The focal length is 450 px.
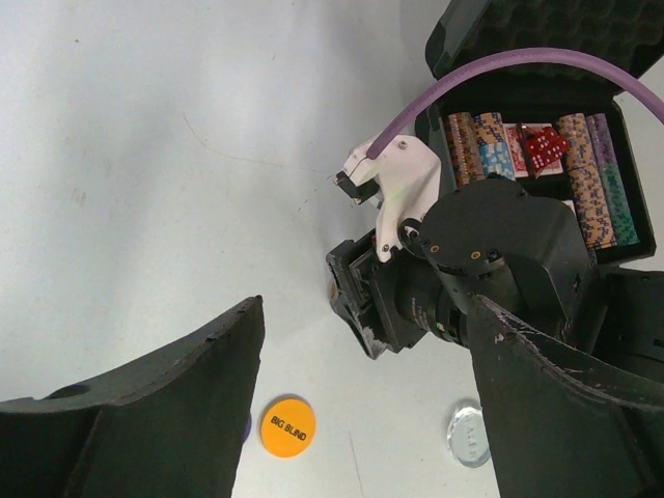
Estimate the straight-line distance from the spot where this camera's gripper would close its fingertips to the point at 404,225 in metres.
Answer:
0.132

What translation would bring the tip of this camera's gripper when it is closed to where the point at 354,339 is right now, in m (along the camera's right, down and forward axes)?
(0.011, 0.066, 0.270)

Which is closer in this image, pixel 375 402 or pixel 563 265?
pixel 563 265

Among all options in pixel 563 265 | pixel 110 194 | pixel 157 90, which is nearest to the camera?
pixel 563 265

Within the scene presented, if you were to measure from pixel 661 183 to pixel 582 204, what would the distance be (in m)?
0.250

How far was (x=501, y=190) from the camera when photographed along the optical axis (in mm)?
213

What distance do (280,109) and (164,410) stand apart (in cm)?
38.1

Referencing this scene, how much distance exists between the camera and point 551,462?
7.7cm

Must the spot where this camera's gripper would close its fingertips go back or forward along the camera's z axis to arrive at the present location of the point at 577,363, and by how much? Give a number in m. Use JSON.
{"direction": "back", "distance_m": 0.065}

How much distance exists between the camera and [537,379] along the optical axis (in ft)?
0.273

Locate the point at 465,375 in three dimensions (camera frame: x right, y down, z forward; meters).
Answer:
(0.141, 0.133, 0.461)

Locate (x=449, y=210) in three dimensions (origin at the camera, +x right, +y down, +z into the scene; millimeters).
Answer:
(60, -20, 222)

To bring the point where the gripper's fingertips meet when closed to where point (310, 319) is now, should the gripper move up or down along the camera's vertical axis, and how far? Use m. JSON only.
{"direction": "down", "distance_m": 0.044}

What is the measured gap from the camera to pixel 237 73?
0.415 metres

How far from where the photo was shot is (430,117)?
45.2cm

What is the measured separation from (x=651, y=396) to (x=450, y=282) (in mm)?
157

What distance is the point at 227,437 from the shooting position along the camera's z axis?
11.3 centimetres

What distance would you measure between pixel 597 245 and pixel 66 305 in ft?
1.814

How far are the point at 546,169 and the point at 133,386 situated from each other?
54.8cm

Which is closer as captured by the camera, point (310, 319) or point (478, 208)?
point (478, 208)

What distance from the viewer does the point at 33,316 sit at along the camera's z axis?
1.075ft

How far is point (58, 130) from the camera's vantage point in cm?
35.2

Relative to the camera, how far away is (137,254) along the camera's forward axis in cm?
36.0

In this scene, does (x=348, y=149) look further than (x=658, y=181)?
No

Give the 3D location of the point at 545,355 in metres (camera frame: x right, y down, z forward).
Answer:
(0.044, 0.022, 0.088)

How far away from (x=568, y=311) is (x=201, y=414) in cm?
17.5

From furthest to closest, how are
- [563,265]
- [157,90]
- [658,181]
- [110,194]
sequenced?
1. [658,181]
2. [157,90]
3. [110,194]
4. [563,265]
